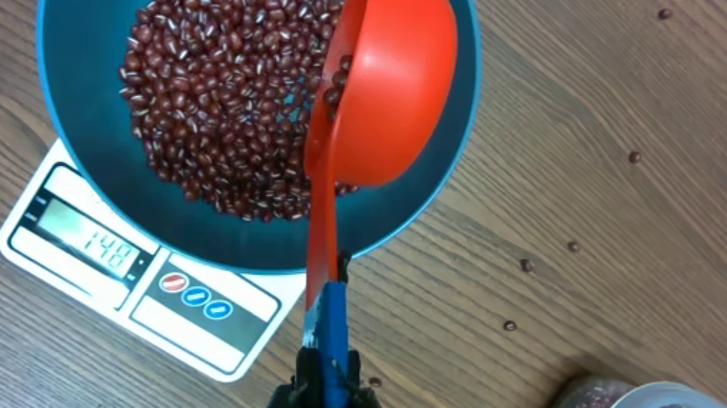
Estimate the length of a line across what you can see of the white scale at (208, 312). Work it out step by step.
Physical size ≈ 15.2 cm
Opposite edges: (21, 196), (272, 334)
Apparent size = √((272 - 21)² + (334 - 196)²) = 286 px
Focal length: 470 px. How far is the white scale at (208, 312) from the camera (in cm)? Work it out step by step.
Distance from the camera = focal length × physical size / apparent size = 470 × 15.2 / 286 = 25.0 cm
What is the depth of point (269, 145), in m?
0.226
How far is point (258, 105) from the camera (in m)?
0.221
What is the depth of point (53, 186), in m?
0.241
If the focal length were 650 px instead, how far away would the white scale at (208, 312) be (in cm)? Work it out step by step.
Distance from the camera = focal length × physical size / apparent size = 650 × 15.2 / 286 = 34.5 cm
